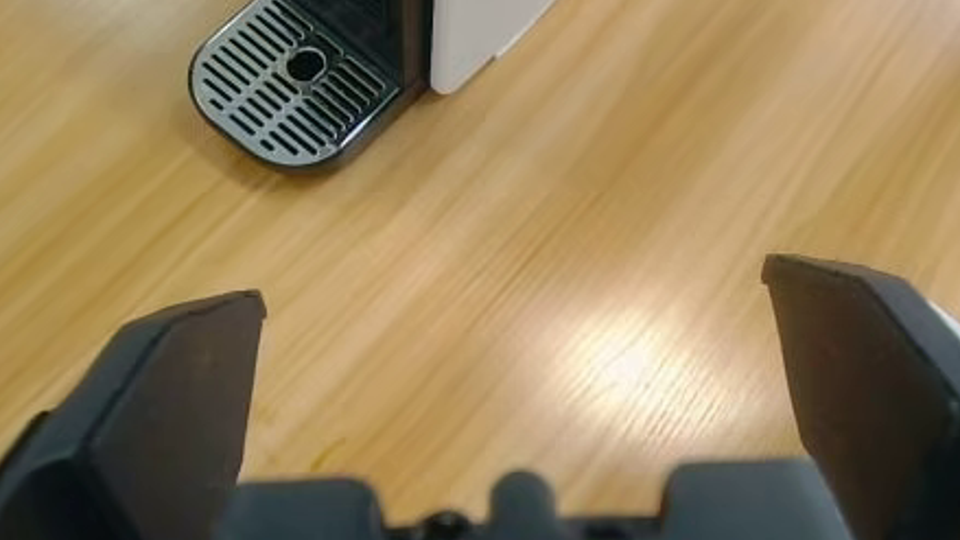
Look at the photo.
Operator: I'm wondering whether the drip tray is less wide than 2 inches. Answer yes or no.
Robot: No.
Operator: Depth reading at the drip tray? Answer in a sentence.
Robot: The scene depth at the drip tray is 12.2 inches.
